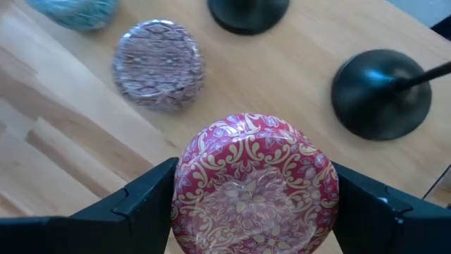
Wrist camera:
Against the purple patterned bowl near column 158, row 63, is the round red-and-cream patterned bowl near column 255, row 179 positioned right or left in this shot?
right
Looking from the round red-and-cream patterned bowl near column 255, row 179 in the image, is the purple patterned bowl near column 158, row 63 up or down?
up
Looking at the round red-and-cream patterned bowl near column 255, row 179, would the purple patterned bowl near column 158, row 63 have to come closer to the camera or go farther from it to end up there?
closer
